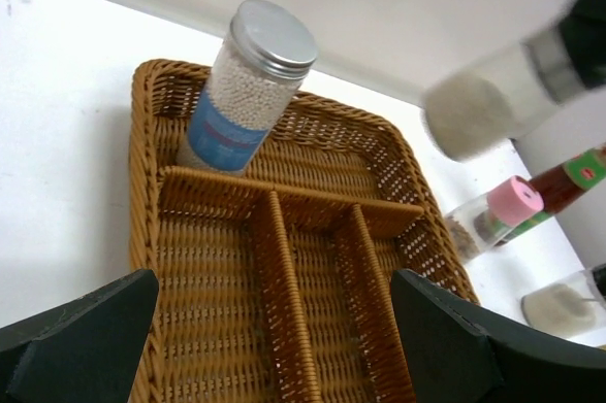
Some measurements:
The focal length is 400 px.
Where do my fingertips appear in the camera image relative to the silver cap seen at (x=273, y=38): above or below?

Below

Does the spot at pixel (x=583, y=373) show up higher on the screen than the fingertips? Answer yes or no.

No

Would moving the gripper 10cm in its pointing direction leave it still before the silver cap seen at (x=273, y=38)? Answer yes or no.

Yes

